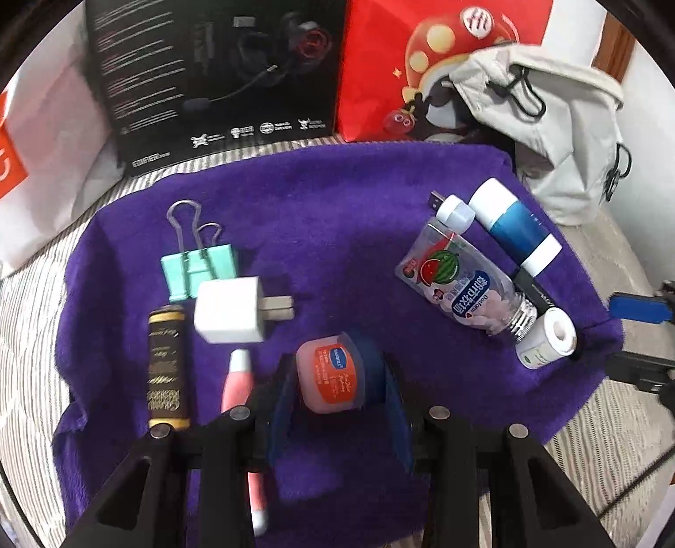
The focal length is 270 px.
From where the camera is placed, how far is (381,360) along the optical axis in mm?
108

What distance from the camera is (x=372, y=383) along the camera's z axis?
0.103 meters

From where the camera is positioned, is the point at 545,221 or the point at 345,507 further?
the point at 545,221

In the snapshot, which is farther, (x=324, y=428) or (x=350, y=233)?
(x=350, y=233)

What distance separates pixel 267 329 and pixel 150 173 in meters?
0.207

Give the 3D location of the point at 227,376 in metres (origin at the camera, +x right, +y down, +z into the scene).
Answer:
(-0.051, 0.046, 0.111)

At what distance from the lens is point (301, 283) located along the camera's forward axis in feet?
0.491

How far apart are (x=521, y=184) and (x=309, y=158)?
17.6cm

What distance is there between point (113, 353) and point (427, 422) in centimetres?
15.7

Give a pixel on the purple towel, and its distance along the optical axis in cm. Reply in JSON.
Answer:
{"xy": [343, 207], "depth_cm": 18.3}

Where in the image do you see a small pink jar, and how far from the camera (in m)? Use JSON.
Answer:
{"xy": [332, 374], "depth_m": 0.102}

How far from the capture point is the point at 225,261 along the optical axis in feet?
0.441

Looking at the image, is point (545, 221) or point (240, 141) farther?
point (240, 141)

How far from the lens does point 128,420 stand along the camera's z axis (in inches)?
3.69

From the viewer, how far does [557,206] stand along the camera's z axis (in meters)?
0.207

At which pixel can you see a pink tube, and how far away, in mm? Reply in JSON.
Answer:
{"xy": [236, 378], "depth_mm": 109}

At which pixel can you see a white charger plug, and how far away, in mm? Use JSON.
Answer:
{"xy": [230, 310], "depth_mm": 110}

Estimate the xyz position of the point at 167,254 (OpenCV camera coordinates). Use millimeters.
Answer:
(-108, -14, 149)

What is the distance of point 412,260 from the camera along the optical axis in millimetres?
141

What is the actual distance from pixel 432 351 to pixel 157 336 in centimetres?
14.6

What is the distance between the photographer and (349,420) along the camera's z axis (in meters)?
0.114
